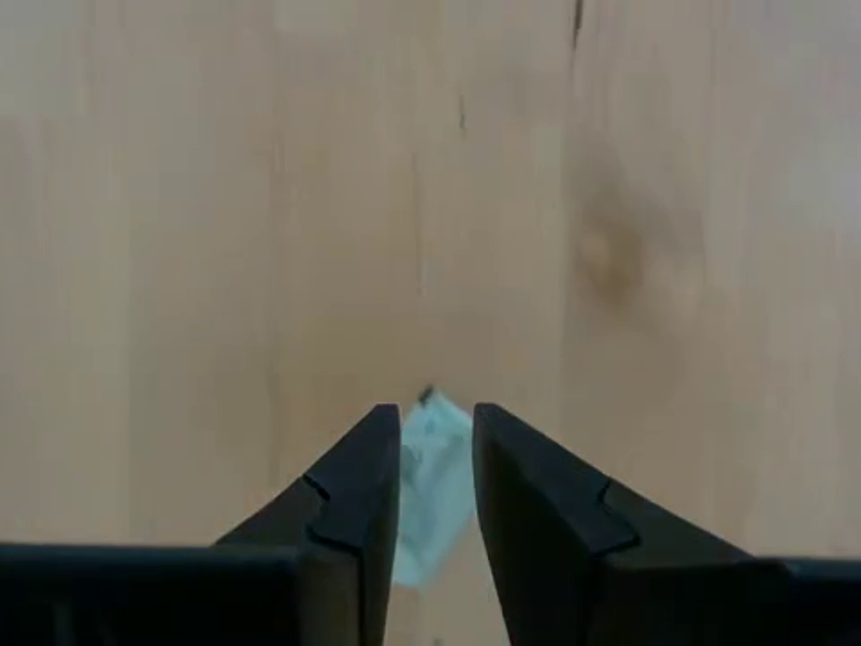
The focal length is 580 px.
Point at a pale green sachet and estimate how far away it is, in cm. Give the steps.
Pixel: (429, 494)
Edge pixels: (431, 578), (442, 392)
Span in pixels = √((442 - 431)² + (578 - 392)²) = 186 px
True span ≈ 6.1 cm
Depth = focal length · true span / span in pixels = 580 · 6.1 / 186 = 19.0 cm
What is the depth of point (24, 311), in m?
0.187
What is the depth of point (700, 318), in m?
0.193
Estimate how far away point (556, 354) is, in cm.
19.2
